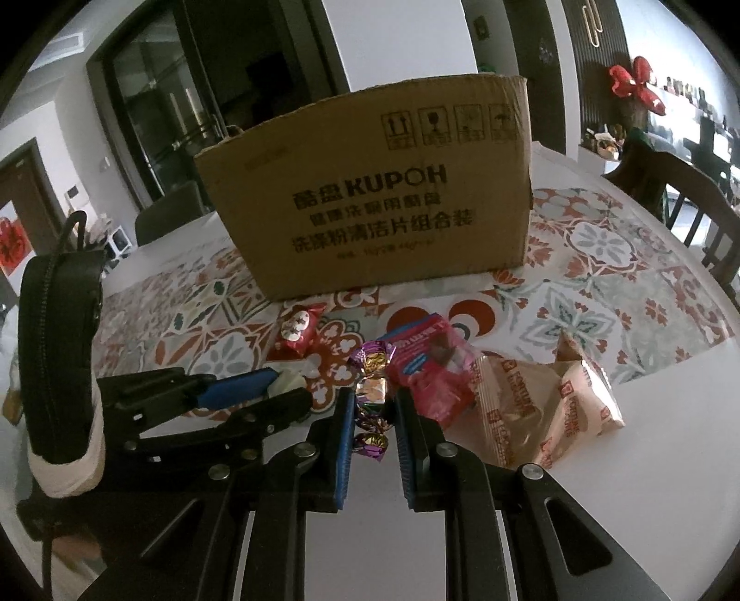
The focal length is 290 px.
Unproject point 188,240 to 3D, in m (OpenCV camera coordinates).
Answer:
(-0.420, -0.176, 0.530)

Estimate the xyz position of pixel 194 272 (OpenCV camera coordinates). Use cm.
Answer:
(-28.0, -7.2, 37.7)

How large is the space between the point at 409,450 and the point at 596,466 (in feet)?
0.365

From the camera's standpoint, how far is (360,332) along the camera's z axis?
0.205m

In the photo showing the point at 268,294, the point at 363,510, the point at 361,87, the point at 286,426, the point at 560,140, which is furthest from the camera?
the point at 560,140

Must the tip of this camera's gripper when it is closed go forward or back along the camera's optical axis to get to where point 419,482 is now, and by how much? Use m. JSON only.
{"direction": "back", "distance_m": 0.062}

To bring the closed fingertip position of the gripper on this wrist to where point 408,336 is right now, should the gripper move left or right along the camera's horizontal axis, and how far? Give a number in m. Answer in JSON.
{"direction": "right", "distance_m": 0.020}

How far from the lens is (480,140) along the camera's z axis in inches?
5.45

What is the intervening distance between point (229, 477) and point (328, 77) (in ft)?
5.056

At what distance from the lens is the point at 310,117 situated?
13.5 cm

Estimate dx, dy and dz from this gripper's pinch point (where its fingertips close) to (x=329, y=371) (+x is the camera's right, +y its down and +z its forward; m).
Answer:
(-0.031, -0.001, 0.056)

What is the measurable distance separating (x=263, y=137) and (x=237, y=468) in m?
0.177

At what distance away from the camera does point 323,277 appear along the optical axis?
9.01 inches

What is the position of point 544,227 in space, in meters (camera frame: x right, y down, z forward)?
(0.175, -0.094, 0.246)

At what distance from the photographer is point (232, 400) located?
5.98 inches

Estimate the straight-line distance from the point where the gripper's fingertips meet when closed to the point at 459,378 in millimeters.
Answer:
42

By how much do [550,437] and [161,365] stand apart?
33.0 centimetres

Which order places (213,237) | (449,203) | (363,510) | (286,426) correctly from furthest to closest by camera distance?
(213,237), (449,203), (286,426), (363,510)

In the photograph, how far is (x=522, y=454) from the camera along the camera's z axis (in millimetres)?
99

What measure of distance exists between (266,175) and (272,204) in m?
0.023

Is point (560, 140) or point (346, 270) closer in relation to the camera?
point (346, 270)

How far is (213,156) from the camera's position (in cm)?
15.0

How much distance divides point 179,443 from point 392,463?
10.2 centimetres

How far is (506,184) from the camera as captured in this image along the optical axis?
158 millimetres

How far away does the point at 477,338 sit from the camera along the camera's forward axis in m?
0.177

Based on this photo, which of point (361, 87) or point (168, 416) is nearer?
point (168, 416)

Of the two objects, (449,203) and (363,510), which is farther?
(449,203)
